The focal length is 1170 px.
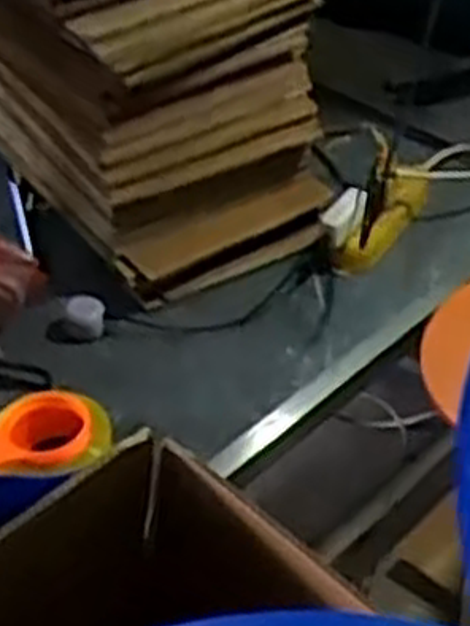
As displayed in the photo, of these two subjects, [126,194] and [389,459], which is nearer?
[126,194]

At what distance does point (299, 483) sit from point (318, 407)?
2.295 feet

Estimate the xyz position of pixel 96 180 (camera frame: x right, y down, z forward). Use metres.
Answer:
(-0.143, -0.135, 1.238)

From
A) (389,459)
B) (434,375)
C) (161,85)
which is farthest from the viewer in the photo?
(389,459)

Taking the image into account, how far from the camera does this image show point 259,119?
4.214 feet

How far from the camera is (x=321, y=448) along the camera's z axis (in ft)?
5.89

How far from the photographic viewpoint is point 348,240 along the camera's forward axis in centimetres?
128.3

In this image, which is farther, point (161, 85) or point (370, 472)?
point (370, 472)

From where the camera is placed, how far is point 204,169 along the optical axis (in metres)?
1.28

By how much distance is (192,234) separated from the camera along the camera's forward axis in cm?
129.3

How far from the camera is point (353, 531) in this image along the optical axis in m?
1.51

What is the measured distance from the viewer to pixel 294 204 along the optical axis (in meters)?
1.36

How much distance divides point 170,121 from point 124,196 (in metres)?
0.09

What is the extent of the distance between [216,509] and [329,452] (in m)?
0.97

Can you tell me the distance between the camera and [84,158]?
1.25 metres

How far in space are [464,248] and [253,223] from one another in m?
0.24

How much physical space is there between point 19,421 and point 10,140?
0.47 m

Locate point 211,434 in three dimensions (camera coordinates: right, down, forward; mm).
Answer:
(-24, 126, 1219)

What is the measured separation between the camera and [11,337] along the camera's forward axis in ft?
4.07

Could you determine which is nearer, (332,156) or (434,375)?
(434,375)

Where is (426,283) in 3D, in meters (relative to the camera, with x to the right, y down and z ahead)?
(0.222, -0.034, 1.361)

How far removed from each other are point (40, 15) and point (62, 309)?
0.29m

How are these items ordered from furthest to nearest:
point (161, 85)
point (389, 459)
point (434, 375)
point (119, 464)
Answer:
point (389, 459), point (161, 85), point (434, 375), point (119, 464)
